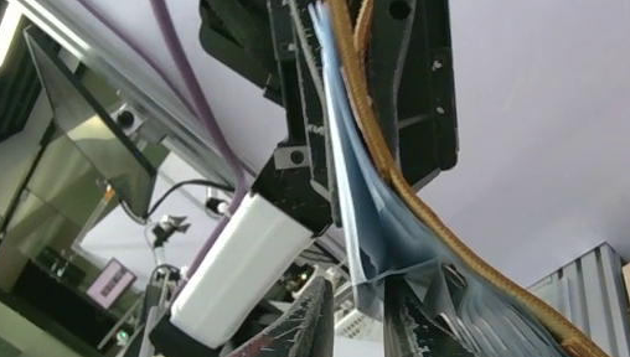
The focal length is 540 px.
The z-distance from the camera to the blue pocket near <366, 234> is 0.123 metres.
The extra depth of the spot at pixel <5, 282> over the spot at pixel <189, 290> is 4.155 metres.
Between the spot at pixel <75, 201> and the spot at pixel <98, 127>, the one more in the foreground is the spot at pixel <98, 127>.
Comparing how far the spot at pixel <107, 295> and the spot at pixel <230, 222> are from the camera, the nearer is the spot at pixel <230, 222>.
Seen from the camera, the spot at pixel <311, 330> lies at a depth of 0.101 metres.
The estimated distance from the blue pocket near <366, 234> to the spot at pixel <98, 127> is 0.612 metres.
